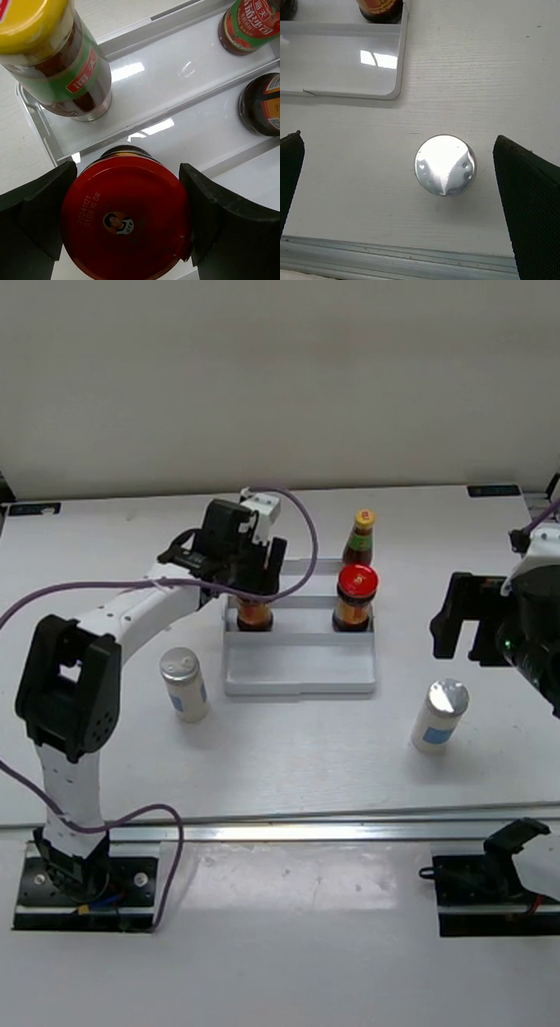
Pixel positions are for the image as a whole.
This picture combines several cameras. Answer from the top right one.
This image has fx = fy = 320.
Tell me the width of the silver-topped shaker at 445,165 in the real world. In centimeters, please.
5.7 cm

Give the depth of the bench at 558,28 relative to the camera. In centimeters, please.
44.7 cm

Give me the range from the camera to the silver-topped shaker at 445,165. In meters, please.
0.294 m

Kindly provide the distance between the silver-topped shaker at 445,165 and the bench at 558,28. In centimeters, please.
28.5 cm

